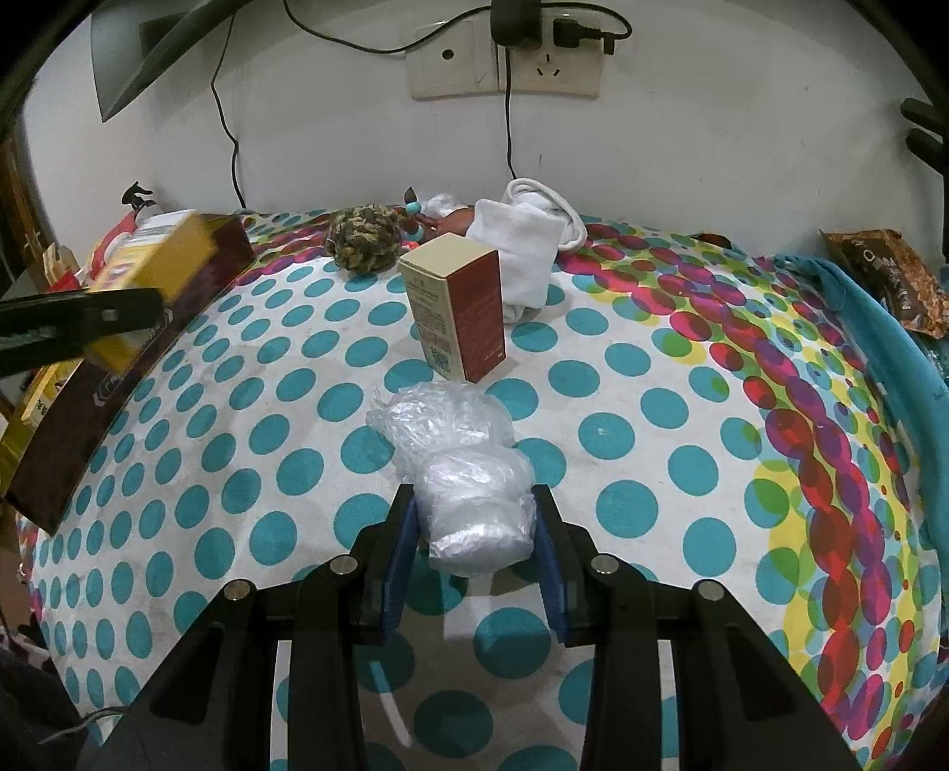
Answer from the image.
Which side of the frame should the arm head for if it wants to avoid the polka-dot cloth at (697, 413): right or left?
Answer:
left
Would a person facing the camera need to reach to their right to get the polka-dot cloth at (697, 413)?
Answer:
no
